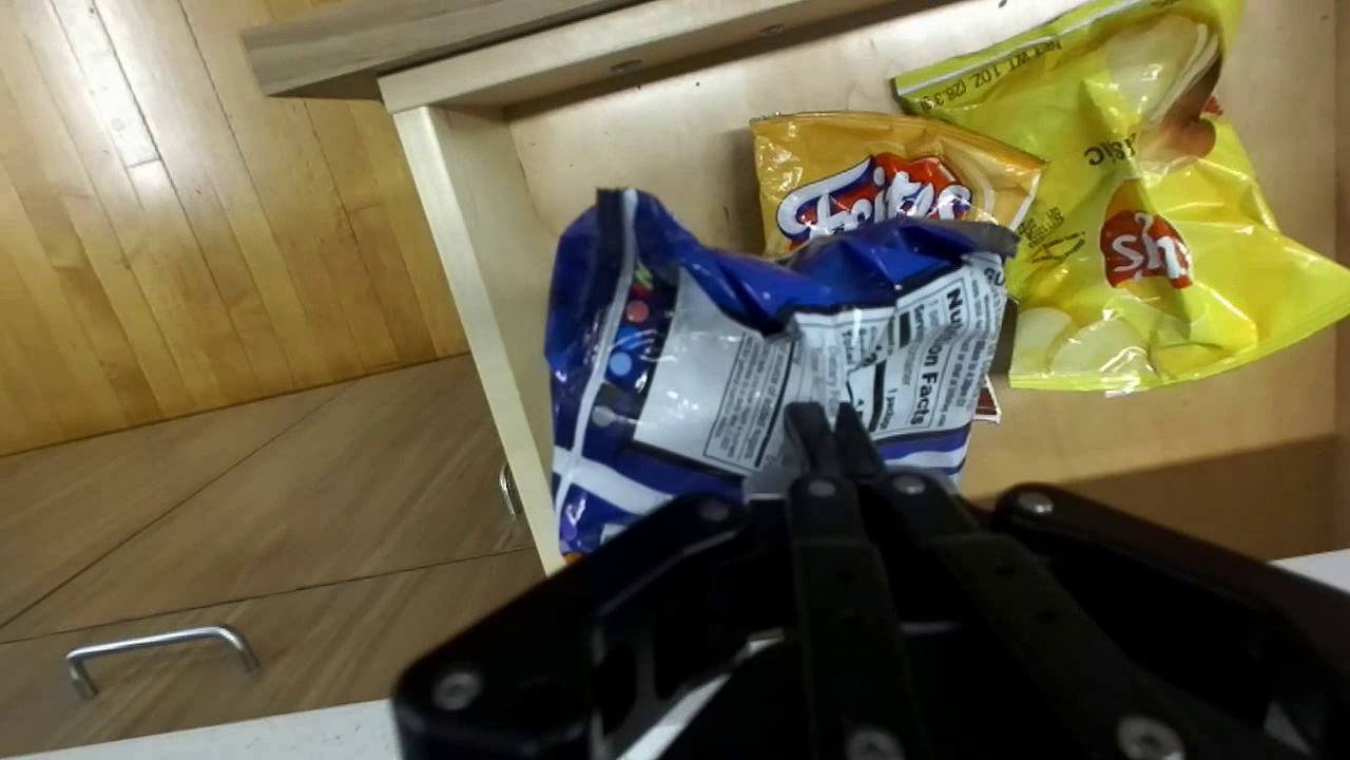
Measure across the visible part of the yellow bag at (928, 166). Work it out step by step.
True size ≈ 10.3 cm
Edges: (761, 188), (1026, 154)
Apparent size = √((1026 - 761)² + (188 - 154)²) = 267 px
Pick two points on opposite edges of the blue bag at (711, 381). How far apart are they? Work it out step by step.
True size ≈ 9.6 cm
Edges: (550, 366), (974, 407)
Apparent size = √((974 - 550)² + (407 - 366)²) = 426 px
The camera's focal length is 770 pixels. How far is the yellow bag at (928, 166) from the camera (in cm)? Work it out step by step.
Distance = focal length × true size / apparent size = 770 × 10.3 / 267 = 29.7 cm
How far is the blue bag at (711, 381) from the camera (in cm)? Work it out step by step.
Distance = focal length × true size / apparent size = 770 × 9.6 / 426 = 17.4 cm
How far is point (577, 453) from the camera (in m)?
0.170
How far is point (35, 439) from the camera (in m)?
1.255
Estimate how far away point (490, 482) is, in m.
0.603
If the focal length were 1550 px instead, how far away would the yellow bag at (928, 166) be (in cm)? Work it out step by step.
Distance = focal length × true size / apparent size = 1550 × 10.3 / 267 = 59.8 cm
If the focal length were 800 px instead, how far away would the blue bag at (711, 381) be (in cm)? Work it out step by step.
Distance = focal length × true size / apparent size = 800 × 9.6 / 426 = 18.0 cm
